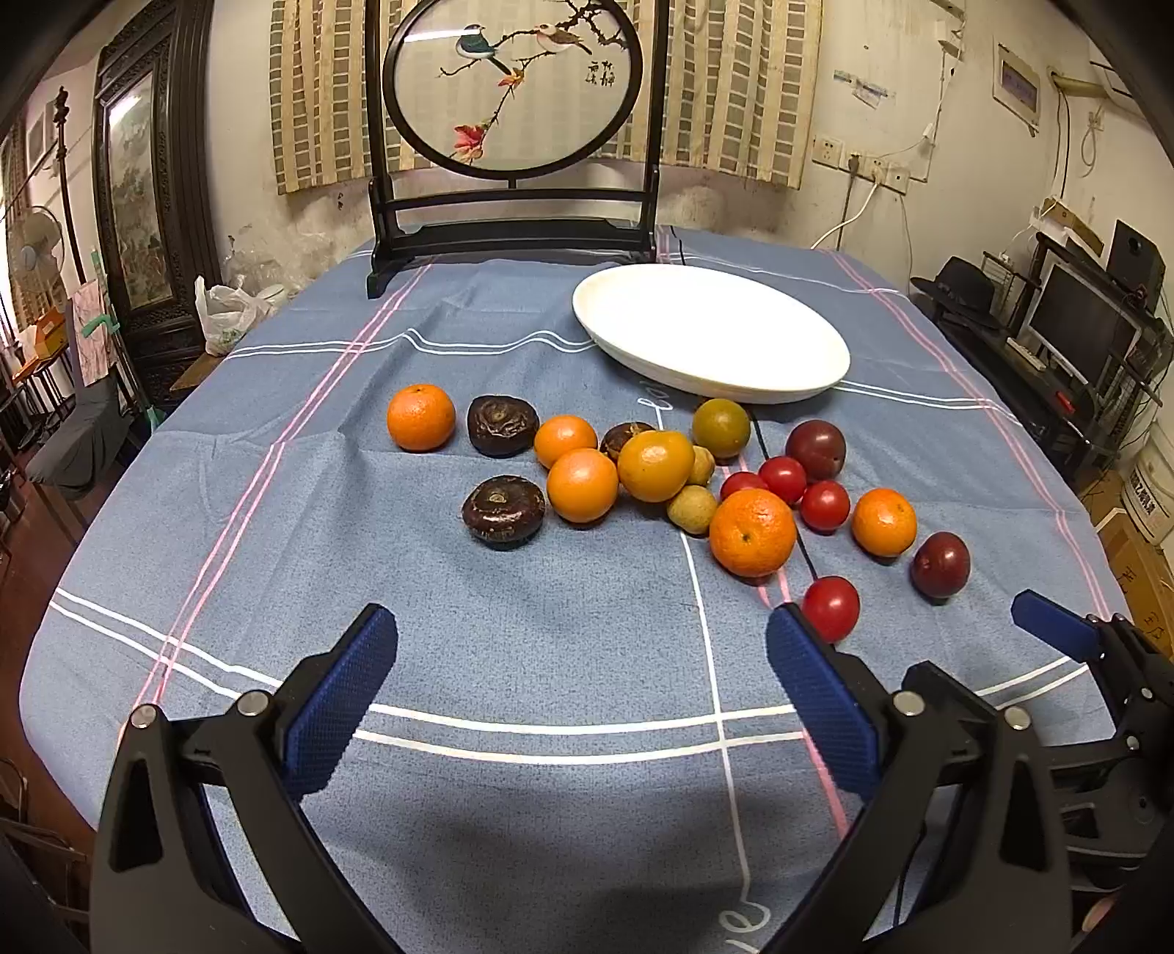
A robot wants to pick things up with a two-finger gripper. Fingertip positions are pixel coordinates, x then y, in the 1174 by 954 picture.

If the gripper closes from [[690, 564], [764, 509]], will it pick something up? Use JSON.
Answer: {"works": true}

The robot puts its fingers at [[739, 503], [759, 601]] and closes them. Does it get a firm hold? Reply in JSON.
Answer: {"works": true}

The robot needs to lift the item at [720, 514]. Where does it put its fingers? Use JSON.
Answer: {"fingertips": [[690, 520], [799, 577]]}

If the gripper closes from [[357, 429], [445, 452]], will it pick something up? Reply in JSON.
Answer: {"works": false, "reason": "slips"}

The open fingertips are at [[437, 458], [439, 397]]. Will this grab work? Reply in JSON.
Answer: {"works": true}

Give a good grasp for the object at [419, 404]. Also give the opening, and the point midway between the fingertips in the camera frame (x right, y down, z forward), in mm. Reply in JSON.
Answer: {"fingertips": [[379, 418], [467, 445]], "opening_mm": 75, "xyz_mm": [-104, -34, 278]}

